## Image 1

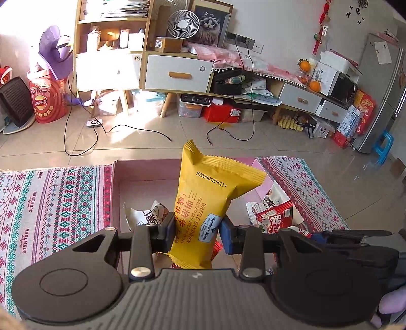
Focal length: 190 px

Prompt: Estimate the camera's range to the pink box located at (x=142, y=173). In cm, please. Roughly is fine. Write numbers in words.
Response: Twenty-nine centimetres

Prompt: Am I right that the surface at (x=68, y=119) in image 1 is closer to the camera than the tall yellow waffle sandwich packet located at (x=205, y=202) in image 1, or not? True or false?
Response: False

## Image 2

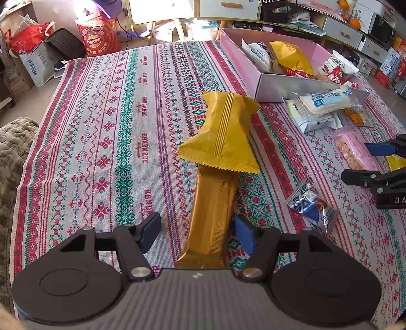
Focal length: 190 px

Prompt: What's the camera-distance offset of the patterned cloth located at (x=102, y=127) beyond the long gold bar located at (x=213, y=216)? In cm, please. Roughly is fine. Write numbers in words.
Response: Seven centimetres

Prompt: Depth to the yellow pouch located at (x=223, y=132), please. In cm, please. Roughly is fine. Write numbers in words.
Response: Sixteen centimetres

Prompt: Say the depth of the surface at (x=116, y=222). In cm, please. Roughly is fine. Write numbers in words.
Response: Sixteen centimetres

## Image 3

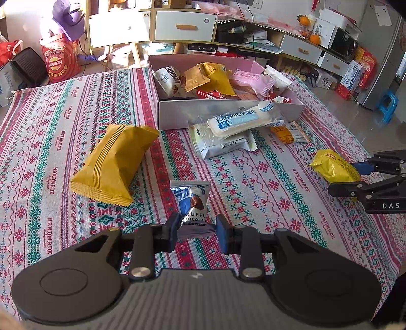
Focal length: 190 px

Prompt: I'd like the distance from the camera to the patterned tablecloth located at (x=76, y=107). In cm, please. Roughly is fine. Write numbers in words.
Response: Twenty-seven centimetres

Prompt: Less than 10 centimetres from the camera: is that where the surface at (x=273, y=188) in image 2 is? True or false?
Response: False

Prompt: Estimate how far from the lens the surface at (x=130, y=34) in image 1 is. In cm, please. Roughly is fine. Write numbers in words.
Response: Eighty centimetres

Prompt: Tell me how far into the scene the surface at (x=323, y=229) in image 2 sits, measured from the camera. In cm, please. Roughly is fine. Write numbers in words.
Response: Fifteen centimetres

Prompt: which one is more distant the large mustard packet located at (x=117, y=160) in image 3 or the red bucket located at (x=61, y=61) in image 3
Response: The red bucket

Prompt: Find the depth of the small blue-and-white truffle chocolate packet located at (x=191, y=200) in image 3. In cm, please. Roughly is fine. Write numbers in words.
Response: Fifteen centimetres

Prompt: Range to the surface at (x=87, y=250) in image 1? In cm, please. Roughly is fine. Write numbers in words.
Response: Seven centimetres

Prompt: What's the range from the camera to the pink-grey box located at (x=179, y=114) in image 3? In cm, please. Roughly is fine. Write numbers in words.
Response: Twenty-four centimetres

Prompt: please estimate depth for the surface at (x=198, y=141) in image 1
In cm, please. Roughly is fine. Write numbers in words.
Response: One hundred two centimetres

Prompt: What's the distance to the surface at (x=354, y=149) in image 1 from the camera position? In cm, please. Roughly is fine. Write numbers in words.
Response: One hundred sixty-five centimetres

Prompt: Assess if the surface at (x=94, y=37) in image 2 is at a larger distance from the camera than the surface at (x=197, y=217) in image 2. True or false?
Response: True

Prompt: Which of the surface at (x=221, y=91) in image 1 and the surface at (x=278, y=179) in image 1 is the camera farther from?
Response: The surface at (x=221, y=91) in image 1

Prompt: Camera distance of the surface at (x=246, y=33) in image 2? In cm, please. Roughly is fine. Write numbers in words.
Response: Thirty centimetres

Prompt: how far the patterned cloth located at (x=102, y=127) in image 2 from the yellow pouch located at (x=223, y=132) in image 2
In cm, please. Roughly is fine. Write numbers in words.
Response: Sixteen centimetres

